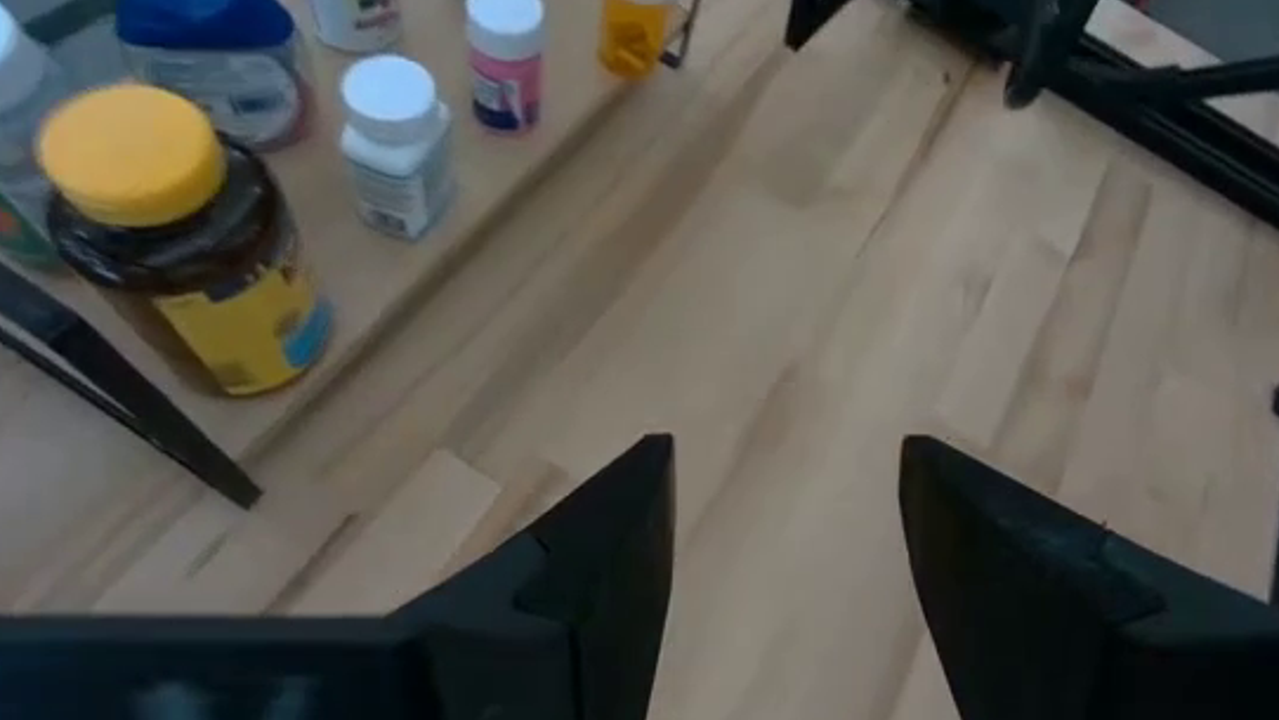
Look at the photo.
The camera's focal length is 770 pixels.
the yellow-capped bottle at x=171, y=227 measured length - 14 cm
